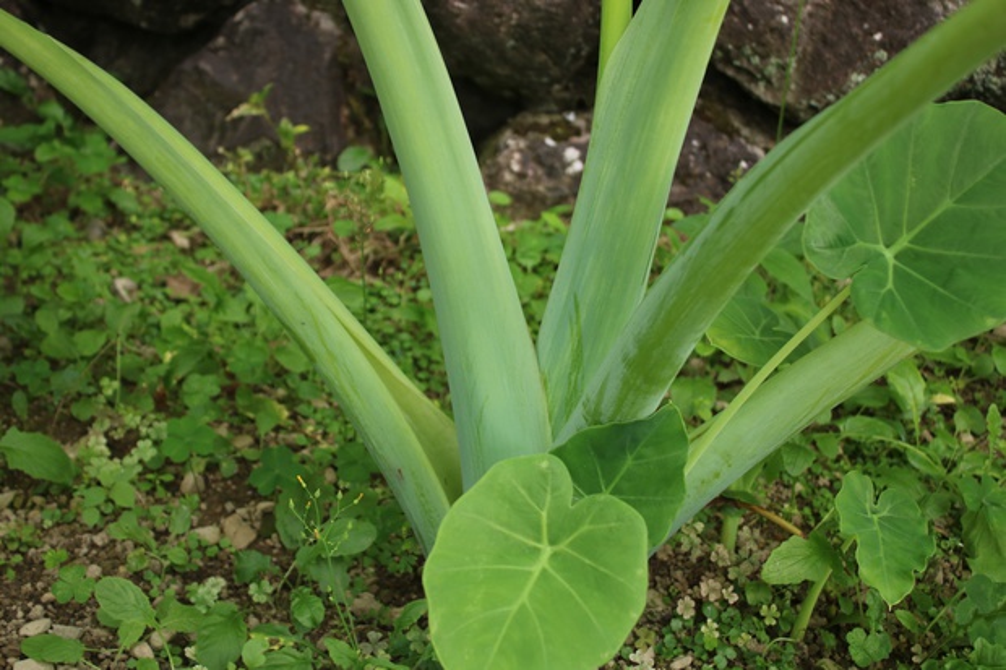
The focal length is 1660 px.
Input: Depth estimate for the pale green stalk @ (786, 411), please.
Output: 1.54 meters
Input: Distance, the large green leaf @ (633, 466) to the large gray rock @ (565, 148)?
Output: 1.09 meters
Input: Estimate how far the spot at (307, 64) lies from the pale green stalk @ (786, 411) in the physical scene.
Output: 1.25 meters
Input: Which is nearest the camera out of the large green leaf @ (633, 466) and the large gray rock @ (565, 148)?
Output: The large green leaf
